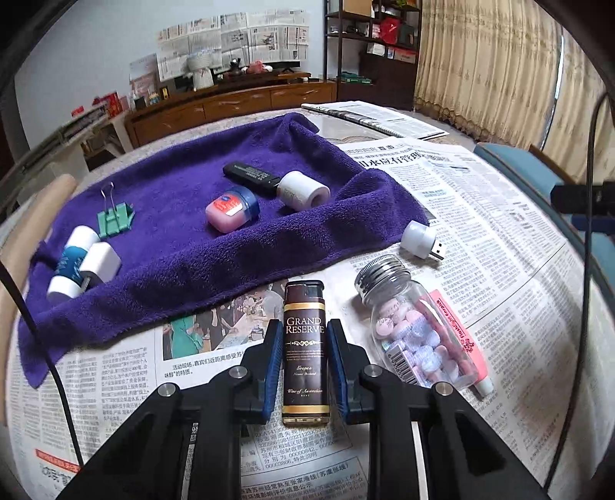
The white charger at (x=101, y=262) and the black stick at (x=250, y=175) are 6.1 inches apart.
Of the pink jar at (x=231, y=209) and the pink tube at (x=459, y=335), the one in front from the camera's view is the pink tube.
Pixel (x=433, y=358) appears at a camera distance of 4.0 inches.
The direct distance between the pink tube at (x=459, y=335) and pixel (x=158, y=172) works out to 13.2 inches.
